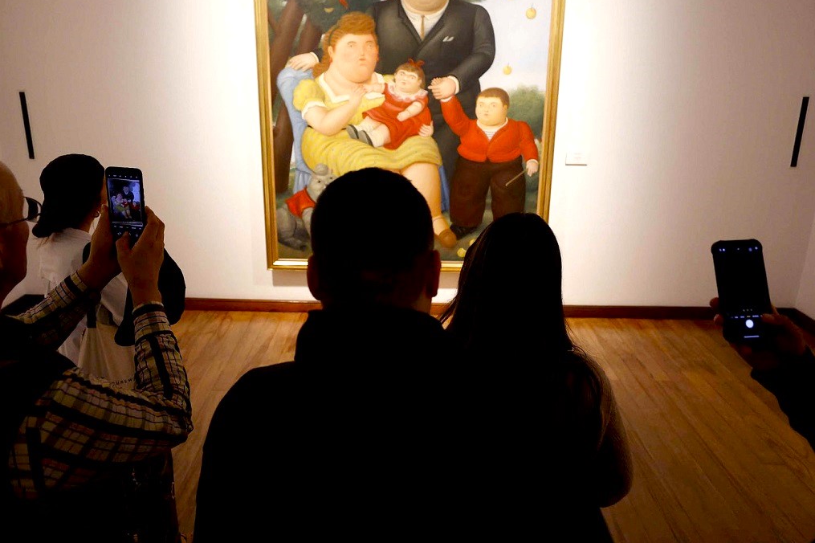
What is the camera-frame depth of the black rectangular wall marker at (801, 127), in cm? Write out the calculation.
Edges: (806, 95), (793, 168)
Actual size across the view ~ 41.6 cm
Size in the image = sqrt((806 - 793)**2 + (168 - 95)**2) = 74 px
Focal length ~ 500 px
Distance = focal length * actual size / size in the image = 500 * 41.6 / 74 = 281.1 cm
